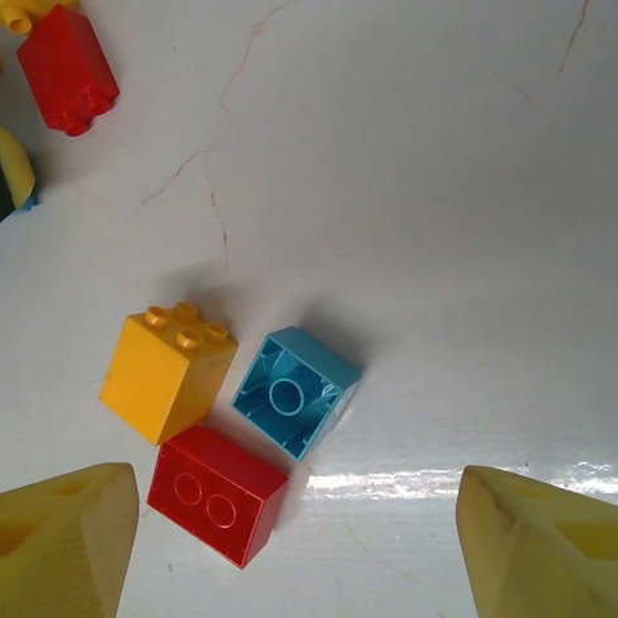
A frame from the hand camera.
Cropping in from just one edge, from which edge, bottom or top, would the red plastic brick @ (211,488) survive longer than the yellow brick @ (171,359)? -> top
If a finger tracing straight across the picture must touch the small blue brick @ (298,386) before the yellow brick @ (171,359), does it start from the right or left? -> right
